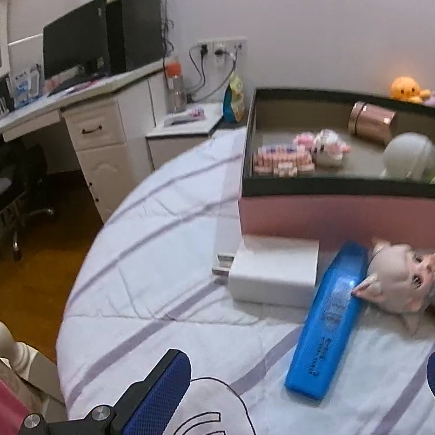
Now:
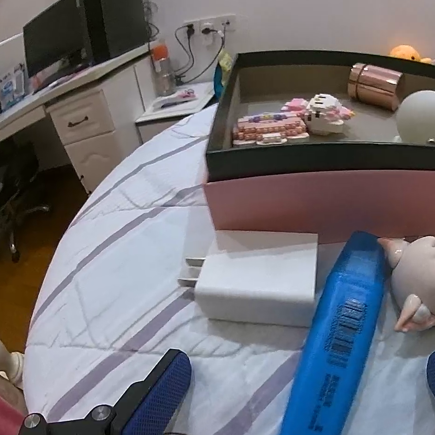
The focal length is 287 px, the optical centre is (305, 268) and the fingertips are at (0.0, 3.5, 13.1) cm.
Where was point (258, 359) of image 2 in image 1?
[271, 329]
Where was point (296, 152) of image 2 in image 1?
[305, 182]
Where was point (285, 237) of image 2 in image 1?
[295, 241]
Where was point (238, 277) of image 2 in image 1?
[260, 269]
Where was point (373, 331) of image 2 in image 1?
[357, 309]
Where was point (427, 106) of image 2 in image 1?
[407, 148]
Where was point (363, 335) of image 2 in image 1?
[350, 312]
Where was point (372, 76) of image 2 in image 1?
[369, 115]
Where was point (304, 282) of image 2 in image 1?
[308, 275]
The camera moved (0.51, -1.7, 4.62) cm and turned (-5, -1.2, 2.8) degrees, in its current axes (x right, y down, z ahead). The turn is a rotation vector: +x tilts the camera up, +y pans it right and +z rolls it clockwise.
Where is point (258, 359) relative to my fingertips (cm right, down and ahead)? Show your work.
Match in image 1: (271, 329)
Lens distortion: small
Without the rotation = (271, 329) rotated by (5, 1.2, -2.8) degrees = (280, 305)
Disparity in y = 305 - 359 = -54 px
Pixels from centre = 305 - 268 = 37 px
Depth = (focal length * move down - pixels from centre * move ahead) / disparity = (287 * (-1.7) - 37 * 4.62) / (-54) = (-487.9 - 170.94) / (-54) = -658.84 / (-54) = 12.2 cm
Right of the camera ~ -2.1 cm
Down from the camera ~ 4.0 cm
From the fingertips = (right, down, depth) - fingertips = (-2.1, 4.0, 12.2) - (0.0, 3.5, 13.1) = (-2.1, 0.5, -0.9) cm
Between the fingers? maybe
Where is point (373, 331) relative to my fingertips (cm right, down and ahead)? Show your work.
Match in image 1: (357, 309)
Lens distortion: small
Without the rotation = (357, 309) rotated by (5, 1.2, -2.8) degrees = (364, 281)
Disparity in y = 281 - 331 = -50 px
Pixels from centre = 281 - 268 = 13 px
Depth = (focal length * move down - pixels from centre * move ahead) / disparity = (287 * (-1.7) - 13 * 4.62) / (-50) = (-487.9 - 60.06) / (-50) = -547.96 / (-50) = 11.0 cm
Right of the camera = (x - centre x) * depth / focal length = (373 - 305) * 11.0 / 287 = 2.6 cm
Down from the camera = (y - centre y) * depth / focal length = (331 - 268) * 11.0 / 287 = 2.4 cm
From the fingertips = (right, down, depth) - fingertips = (2.6, 2.4, 11.0) - (0.0, 3.5, 13.1) = (2.6, -1.1, -2.1) cm
Between the fingers? maybe
